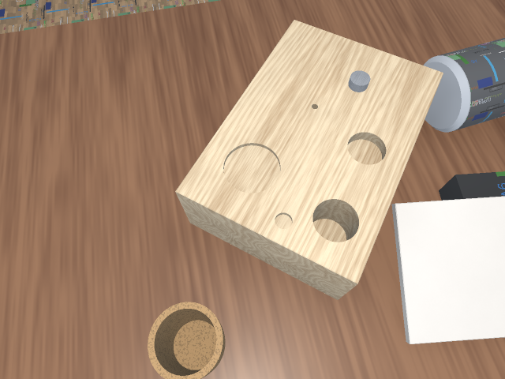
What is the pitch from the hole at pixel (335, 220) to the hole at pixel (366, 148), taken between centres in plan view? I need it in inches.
Approx. 2.4 in.
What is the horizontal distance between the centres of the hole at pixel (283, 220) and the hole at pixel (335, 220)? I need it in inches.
Approx. 1.3 in.
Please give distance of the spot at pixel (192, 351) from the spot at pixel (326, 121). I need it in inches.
Approx. 7.6 in.
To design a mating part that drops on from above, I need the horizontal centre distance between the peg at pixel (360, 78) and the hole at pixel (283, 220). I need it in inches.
Approx. 5.1 in.
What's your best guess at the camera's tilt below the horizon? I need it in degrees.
Approx. 64 deg.
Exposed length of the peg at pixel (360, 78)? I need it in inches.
Approx. 0.3 in.
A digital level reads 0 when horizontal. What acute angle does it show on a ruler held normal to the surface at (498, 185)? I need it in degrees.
Approx. 90 deg.
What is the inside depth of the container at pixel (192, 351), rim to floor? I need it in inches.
Approx. 1.7 in.
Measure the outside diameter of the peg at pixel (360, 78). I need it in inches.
Approx. 0.6 in.
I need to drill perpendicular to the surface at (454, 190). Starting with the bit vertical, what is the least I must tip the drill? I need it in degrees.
Approx. 90 deg.
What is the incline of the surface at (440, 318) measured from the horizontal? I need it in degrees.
Approx. 20 deg.
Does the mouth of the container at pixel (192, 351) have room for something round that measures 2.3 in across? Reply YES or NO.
NO.
